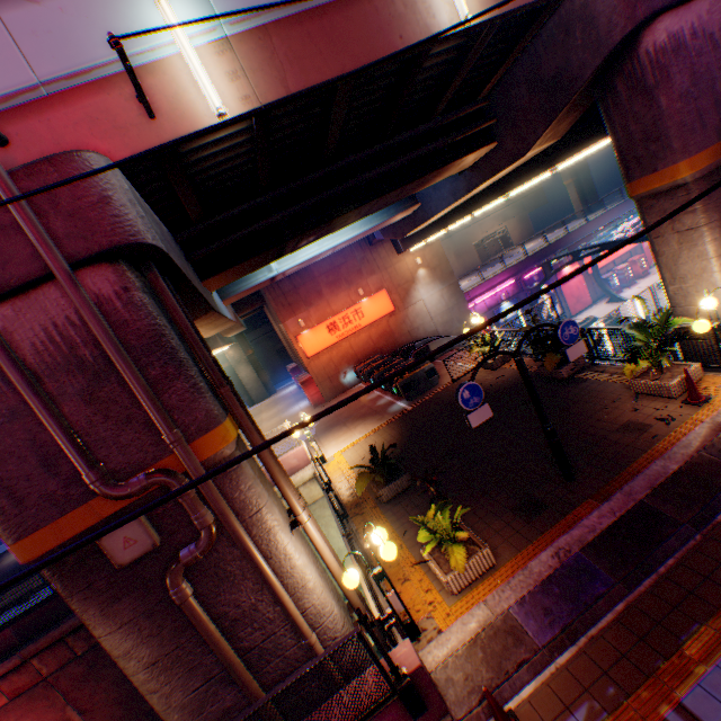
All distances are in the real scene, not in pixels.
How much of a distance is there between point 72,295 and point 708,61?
500 inches

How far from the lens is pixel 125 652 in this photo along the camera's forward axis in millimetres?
5402

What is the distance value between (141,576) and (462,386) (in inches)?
240

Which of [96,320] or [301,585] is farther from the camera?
[301,585]

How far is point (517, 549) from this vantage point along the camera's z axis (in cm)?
694

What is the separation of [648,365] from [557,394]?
261cm

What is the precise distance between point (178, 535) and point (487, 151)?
13.4 m

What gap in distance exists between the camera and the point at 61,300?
4.82 m

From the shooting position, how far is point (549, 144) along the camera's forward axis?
35.1 feet

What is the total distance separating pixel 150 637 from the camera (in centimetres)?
546

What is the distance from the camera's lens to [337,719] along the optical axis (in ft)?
14.9

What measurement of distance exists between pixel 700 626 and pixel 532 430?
18.3 ft

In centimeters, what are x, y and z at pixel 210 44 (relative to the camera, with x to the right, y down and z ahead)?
(-240, -504, 575)

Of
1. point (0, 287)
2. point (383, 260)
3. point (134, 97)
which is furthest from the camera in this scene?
point (383, 260)

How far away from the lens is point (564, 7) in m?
7.77

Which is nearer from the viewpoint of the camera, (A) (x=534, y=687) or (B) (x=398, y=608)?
(A) (x=534, y=687)

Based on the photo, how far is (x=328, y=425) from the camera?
754 inches

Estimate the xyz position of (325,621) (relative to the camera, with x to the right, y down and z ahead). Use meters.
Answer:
(-0.61, 4.51, 6.24)

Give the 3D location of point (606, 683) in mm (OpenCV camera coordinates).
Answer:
(3219, 4221, 4715)

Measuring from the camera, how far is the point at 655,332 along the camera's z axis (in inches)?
349

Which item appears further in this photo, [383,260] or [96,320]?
[383,260]

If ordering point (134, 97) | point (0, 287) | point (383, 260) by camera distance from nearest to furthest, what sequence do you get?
point (0, 287)
point (134, 97)
point (383, 260)

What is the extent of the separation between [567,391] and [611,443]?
3.04 metres
